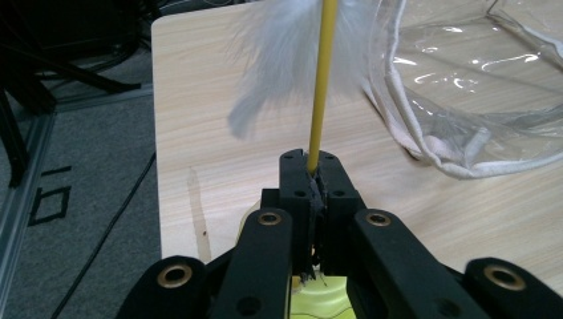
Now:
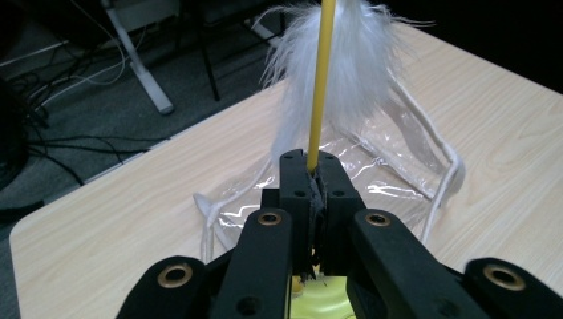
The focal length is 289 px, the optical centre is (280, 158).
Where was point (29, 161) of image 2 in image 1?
[138, 51]
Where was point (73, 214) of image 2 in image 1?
[207, 22]
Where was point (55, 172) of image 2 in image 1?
hidden
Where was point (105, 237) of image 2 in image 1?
[233, 43]
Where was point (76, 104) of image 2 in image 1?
hidden
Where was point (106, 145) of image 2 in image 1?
hidden
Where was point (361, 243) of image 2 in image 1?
on the gripper
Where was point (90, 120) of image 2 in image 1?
hidden
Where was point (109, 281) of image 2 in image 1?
[232, 72]
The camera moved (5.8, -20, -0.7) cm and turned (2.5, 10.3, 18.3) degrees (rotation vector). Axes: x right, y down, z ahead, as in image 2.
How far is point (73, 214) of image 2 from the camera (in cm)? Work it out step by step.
Match in image 1: (207, 22)
Lens distortion: small
With the camera's turn undone = (207, 22) rotated by (-2.5, -10.3, -18.3) degrees = (111, 67)
Shift in y = 67 - 214 = -147 px
Pixels from centre = 67 - 158 = -91 px
Depth = (focal length * move down - pixels from centre * move ahead) / shift = (289 * (-20) - (-91) * (-0.7)) / (-147) = (-5780 - 63.7) / (-147) = -5843.7 / (-147) = 39.8 cm
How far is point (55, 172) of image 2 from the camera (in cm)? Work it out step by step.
Match in image 1: hidden, so can't triangulate
Depth by eye ~ 124.3 cm
